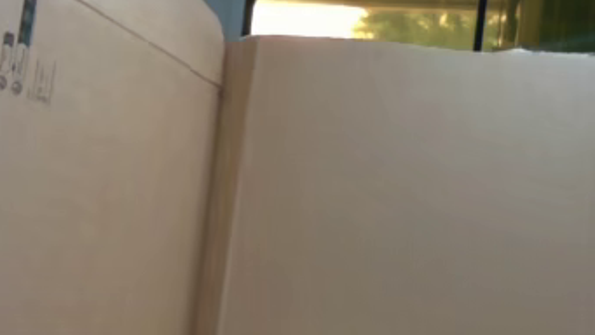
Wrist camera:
Say whether the surface at (x=428, y=56) sits closer to the lens than the surface at (x=431, y=25) does.
Yes.

Can you tell how far the surface at (x=257, y=253) is from the camera? Report lengths in mm. Roughly is fine.
Approx. 1143 mm.

The surface at (x=496, y=206) — depth? Report lengths in mm. Roughly is fine.
Approx. 1004 mm.

i need the depth for the surface at (x=367, y=60)
Report lengths in mm. Roughly is fine.
Approx. 1108 mm.

How far into the scene is the surface at (x=465, y=300), counting from the camera? Report lengths in mm. Roughly is fine.
Approx. 1005 mm.

So how far away from us is the surface at (x=323, y=164) in this picture? Report lengths in mm. Roughly is fine.
Approx. 1115 mm.

